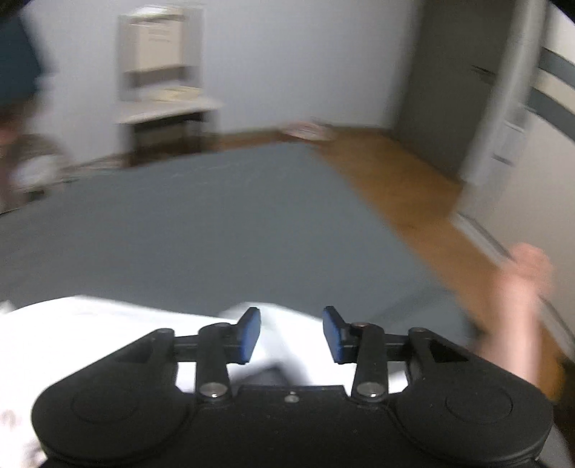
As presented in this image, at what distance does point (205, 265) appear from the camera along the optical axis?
329 mm

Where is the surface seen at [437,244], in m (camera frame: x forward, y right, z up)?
(1.284, 0.774, 0.040)

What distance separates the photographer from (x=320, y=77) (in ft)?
5.08

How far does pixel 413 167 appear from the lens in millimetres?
1925

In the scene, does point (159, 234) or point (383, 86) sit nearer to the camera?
point (159, 234)

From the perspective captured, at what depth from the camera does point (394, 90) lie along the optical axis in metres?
1.90

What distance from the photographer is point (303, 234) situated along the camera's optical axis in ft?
1.28

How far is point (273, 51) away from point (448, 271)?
1579mm

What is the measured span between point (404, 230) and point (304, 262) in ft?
3.68

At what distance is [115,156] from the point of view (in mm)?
1242

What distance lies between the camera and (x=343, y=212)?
439mm

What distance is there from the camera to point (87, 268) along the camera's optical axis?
0.29 metres

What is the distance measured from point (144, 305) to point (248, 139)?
157.7 centimetres

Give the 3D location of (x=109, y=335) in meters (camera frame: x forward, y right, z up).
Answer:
(0.223, -0.194, -0.087)

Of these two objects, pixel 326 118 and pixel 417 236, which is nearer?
pixel 417 236

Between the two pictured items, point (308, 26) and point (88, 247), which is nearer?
point (88, 247)

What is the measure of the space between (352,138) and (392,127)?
1.662 feet

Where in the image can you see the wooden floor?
(395,173)
